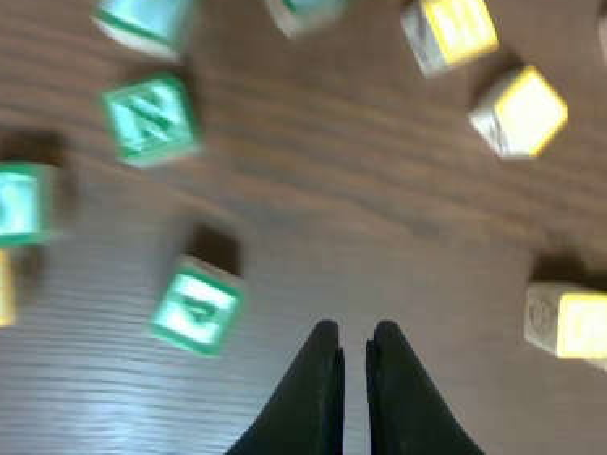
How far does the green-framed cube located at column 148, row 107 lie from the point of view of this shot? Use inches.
Approximately 8.4in.

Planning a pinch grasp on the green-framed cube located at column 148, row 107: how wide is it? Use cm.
Somewhere near 3.3cm.

